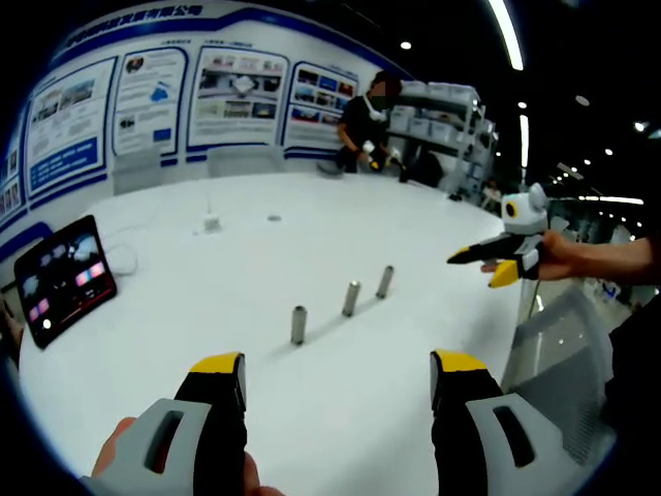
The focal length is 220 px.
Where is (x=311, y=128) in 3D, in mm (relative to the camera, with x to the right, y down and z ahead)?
(-260, -1436, 2227)

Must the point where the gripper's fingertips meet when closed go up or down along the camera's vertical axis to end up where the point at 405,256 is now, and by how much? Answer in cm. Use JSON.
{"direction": "up", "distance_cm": 5.1}

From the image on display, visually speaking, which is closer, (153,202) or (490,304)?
(490,304)

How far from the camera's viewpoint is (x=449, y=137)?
2038mm

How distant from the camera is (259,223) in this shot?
1.697 feet

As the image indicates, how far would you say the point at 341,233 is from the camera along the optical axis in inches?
21.30

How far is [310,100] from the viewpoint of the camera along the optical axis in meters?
2.011

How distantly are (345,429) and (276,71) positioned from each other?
2.523 metres

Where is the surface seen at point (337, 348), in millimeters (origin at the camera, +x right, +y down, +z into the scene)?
(4, 116, 250)

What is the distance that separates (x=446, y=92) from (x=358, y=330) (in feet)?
9.019

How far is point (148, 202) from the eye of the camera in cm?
55.1

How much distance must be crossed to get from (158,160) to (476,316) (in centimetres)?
206.7

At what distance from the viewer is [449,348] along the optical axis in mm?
265

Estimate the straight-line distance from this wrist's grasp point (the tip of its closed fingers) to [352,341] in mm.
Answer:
158

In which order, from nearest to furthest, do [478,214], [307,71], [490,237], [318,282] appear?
1. [318,282]
2. [490,237]
3. [478,214]
4. [307,71]

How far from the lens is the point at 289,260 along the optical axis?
0.398 m

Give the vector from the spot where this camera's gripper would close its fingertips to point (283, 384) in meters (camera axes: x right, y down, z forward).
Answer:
(-0.056, 0.079, 0.080)

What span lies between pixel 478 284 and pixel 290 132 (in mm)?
2322

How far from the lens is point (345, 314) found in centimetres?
30.3

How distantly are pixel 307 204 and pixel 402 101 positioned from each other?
277.0 cm

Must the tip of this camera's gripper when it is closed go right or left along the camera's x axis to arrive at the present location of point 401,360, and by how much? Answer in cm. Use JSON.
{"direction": "right", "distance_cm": 8.1}

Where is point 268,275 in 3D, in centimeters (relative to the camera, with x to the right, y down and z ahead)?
(-10.9, 3.6, 35.1)

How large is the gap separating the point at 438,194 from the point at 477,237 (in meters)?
0.817

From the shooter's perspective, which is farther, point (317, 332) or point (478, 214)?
point (478, 214)

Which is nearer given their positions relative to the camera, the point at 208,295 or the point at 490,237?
the point at 208,295

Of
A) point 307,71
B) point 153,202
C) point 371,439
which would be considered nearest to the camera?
point 371,439

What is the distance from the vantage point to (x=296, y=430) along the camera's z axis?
0.154 meters
